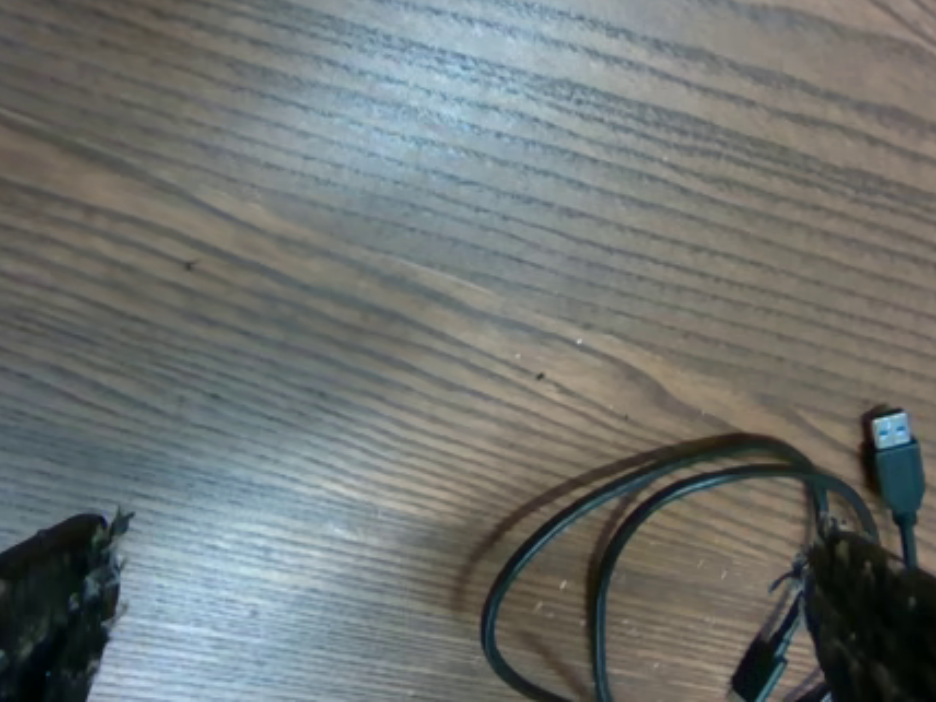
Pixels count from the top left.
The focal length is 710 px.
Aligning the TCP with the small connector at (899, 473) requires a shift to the right.
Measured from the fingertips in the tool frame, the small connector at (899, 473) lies 15.8 cm to the right, 9.6 cm down and 13.7 cm forward.
